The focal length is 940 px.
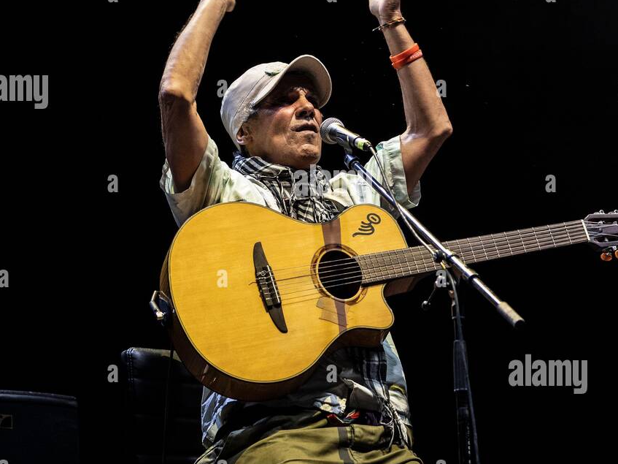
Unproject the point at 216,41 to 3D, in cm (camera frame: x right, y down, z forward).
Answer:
(-39, -81, 399)

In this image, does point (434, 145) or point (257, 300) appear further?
point (434, 145)

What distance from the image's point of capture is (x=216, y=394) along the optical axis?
294 centimetres

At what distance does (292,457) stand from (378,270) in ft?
2.06

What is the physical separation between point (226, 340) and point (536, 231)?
3.44ft

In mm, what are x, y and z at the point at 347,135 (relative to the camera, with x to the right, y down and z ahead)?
(124, -308, 3009)

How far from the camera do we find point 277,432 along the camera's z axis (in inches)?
110

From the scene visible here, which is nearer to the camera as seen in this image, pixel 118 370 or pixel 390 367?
pixel 390 367

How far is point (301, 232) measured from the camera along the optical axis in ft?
9.73

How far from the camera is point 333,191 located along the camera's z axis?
3325 millimetres

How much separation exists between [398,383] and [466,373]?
0.65 meters

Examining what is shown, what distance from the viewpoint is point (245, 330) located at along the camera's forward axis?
275 centimetres

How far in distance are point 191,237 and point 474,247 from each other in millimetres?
883

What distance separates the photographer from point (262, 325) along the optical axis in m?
2.77

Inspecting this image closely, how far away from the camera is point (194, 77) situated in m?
2.92

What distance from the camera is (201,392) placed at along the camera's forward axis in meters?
3.29

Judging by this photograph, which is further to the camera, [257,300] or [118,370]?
[118,370]

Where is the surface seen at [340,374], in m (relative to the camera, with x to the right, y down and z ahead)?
(0.10, 0.44, 2.93)

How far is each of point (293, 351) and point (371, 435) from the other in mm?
356

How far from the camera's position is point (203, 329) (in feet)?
8.86

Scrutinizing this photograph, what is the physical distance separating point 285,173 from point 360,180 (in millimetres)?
293
